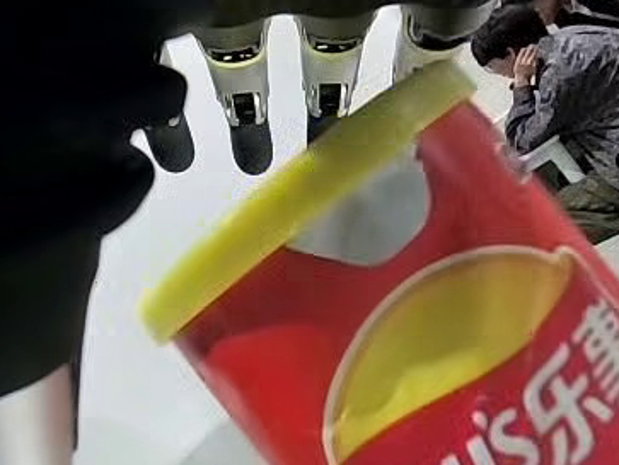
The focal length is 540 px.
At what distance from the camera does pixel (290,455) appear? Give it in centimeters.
9.9 cm
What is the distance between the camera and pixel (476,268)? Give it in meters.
0.096 m
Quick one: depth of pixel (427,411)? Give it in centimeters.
9.5 cm
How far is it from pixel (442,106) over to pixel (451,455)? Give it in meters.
0.062 m
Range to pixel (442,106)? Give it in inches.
3.9 in
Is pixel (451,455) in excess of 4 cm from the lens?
yes
